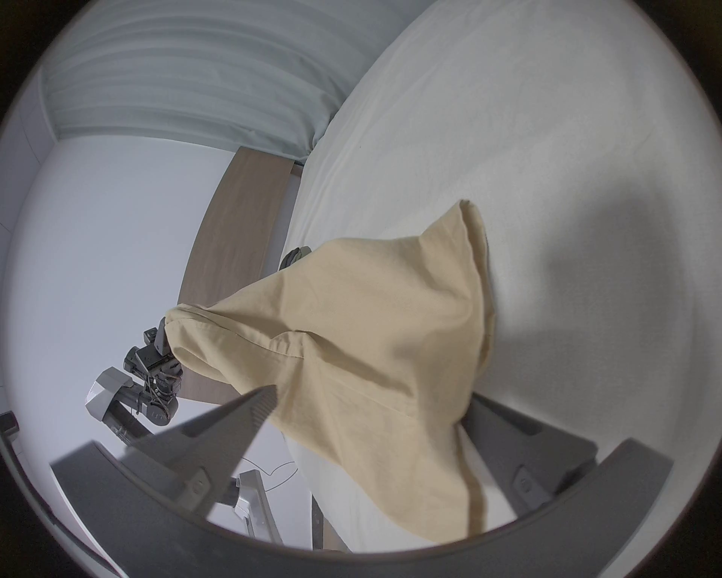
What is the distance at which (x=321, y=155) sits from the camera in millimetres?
753

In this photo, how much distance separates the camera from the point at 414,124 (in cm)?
21.4

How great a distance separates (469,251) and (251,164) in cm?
138.9

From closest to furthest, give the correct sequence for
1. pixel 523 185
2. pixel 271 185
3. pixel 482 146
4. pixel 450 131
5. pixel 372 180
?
pixel 523 185 → pixel 482 146 → pixel 450 131 → pixel 372 180 → pixel 271 185

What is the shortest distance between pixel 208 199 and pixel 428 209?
4.233ft

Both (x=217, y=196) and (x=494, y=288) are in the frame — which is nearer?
(x=494, y=288)

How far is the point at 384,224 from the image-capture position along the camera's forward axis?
234 millimetres

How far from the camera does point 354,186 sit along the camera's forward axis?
345 millimetres

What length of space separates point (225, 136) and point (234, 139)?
6.3 centimetres

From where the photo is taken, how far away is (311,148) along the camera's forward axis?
105.0cm

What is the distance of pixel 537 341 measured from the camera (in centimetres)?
8.3

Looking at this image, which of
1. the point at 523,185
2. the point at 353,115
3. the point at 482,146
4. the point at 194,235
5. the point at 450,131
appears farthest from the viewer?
the point at 194,235

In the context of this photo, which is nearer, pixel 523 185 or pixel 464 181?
pixel 523 185

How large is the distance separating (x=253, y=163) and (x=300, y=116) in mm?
411

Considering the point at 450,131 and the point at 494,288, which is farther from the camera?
the point at 450,131

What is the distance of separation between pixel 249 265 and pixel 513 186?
42.07 inches

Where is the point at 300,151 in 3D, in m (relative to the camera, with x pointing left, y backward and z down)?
(0.392, -1.081, -0.902)

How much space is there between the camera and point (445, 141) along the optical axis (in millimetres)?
162

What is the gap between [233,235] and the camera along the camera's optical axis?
2.968 feet

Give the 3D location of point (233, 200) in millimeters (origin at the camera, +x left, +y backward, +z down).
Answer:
(720, -924, -504)

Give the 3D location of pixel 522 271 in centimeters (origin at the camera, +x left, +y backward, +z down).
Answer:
(-9.7, -9.6, -1.1)

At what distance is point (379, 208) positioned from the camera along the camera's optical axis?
253mm

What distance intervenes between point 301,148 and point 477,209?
1.336m
